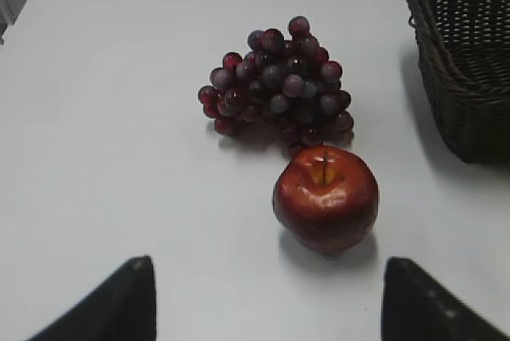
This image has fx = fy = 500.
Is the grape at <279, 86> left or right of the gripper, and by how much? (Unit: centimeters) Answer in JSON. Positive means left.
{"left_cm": -1.3}
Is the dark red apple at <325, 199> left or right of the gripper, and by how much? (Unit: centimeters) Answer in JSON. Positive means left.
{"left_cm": -4.1}
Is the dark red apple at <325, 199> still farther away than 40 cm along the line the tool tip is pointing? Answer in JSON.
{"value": false}
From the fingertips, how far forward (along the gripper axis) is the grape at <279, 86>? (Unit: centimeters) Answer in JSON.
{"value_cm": 32.8}
